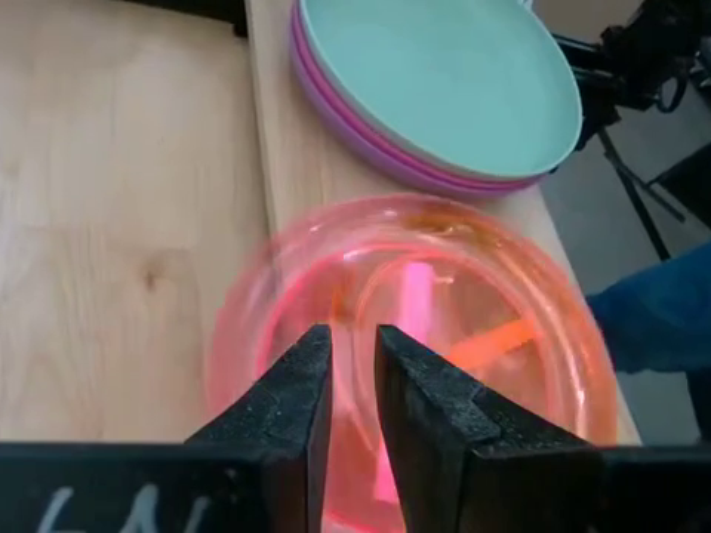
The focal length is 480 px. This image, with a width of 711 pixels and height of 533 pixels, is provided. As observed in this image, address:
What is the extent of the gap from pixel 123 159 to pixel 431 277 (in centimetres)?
19.1

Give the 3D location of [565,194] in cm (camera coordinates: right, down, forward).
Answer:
(73.6, -25.4, 176.5)

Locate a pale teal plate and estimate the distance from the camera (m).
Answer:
(427, 74), 0.305 m

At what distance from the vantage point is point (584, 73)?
21.03 inches

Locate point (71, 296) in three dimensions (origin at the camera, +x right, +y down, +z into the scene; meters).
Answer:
(-0.140, 0.015, 0.224)

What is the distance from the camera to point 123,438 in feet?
0.673

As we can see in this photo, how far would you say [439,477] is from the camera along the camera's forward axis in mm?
70

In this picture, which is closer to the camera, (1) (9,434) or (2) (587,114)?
(1) (9,434)

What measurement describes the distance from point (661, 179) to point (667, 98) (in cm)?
168.9

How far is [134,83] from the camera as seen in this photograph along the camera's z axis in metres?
0.301

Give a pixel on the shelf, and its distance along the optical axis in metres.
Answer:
(280,178), 0.255 metres

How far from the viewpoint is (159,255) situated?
0.832 feet

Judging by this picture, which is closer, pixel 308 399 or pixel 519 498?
pixel 519 498

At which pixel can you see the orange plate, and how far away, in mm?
(501,341), 253 mm

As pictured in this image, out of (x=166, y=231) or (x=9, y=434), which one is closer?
(x=9, y=434)

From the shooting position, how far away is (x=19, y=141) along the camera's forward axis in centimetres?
25.0

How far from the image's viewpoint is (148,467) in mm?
33

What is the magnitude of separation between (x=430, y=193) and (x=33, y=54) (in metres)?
0.258

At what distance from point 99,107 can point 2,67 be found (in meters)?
0.059

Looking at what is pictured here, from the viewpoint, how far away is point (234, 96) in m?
0.332
